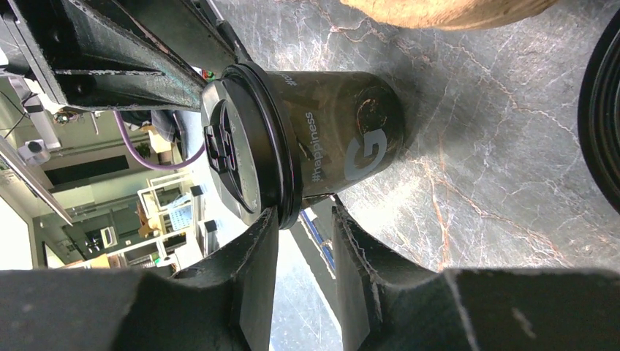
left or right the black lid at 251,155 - Left
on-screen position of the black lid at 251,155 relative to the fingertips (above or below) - Above
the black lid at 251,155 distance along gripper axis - 0.9 cm
